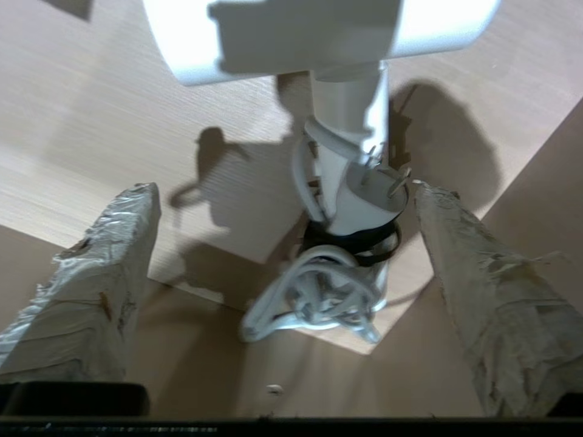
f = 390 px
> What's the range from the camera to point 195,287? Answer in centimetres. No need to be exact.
26 centimetres
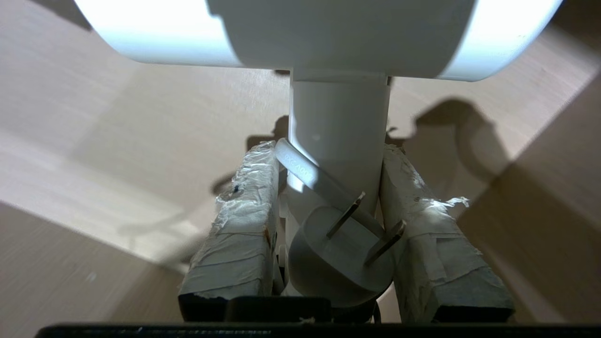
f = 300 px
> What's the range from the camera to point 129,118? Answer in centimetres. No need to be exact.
17 centimetres
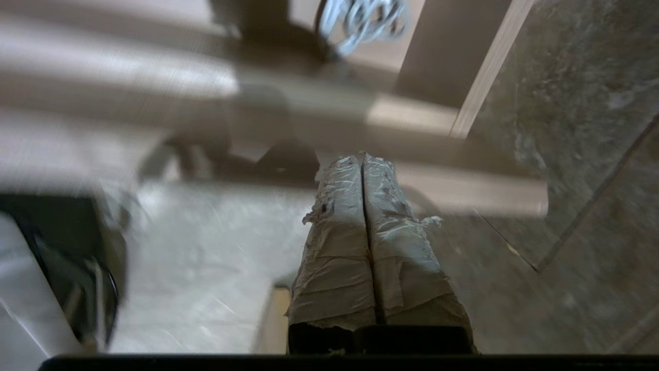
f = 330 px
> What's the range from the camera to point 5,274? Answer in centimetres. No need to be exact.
40 centimetres
